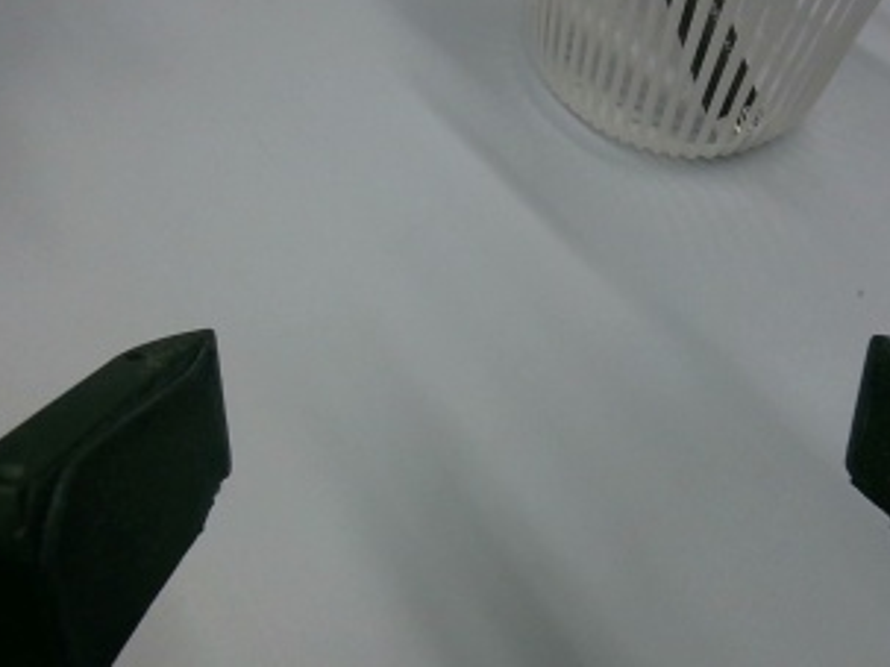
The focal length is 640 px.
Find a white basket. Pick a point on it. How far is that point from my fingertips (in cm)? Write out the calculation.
Where the fingertips would meet: pixel (531, 350), depth ≈ 11.2 cm
White basket: pixel (685, 48), depth ≈ 20.1 cm
Forward = object depth − fingertip depth = 20.1 − 11.2 = 8.9 cm
Right of the fingertips ≈ 5.6 cm
Down from the fingertips ≈ -9.0 cm
Straight-line distance = √(forward² + right² + down²) = √(8.9² + 5.6² + (-9.0)²) = 13.8 cm
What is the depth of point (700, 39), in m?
0.201
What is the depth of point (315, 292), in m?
0.221
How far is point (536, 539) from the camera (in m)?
0.177
